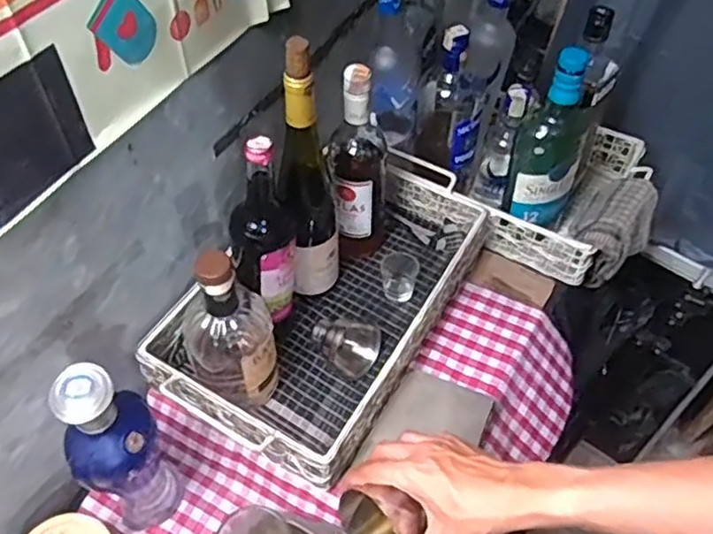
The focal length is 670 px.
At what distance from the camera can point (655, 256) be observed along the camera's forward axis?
1.109 meters

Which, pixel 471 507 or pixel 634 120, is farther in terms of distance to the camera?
pixel 634 120

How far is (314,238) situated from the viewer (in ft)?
2.673

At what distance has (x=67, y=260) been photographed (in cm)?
60.2

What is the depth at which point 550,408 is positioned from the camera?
2.732ft

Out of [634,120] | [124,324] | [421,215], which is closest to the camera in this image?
[124,324]

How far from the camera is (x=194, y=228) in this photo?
758 mm

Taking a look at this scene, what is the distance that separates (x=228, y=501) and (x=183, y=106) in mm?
438

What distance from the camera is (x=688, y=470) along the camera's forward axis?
1.521ft

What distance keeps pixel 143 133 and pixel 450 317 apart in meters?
0.440

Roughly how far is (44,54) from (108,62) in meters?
0.061

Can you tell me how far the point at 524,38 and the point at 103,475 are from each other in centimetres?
127.0

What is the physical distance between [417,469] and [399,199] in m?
0.474

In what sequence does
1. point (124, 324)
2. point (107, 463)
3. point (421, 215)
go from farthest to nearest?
point (421, 215), point (124, 324), point (107, 463)

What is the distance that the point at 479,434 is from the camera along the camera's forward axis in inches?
29.94

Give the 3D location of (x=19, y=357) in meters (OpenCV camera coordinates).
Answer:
(-0.297, 0.080, 0.588)

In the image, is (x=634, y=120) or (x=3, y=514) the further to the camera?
(x=634, y=120)

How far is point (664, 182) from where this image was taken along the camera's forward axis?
1.058m

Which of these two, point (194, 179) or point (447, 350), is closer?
point (194, 179)

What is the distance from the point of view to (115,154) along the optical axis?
1.978 ft

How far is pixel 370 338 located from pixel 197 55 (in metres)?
0.373

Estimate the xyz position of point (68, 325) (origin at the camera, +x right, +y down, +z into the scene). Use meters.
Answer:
(-0.276, 0.056, 0.637)

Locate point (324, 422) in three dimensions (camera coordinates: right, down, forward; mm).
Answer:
(-37, 178, 764)
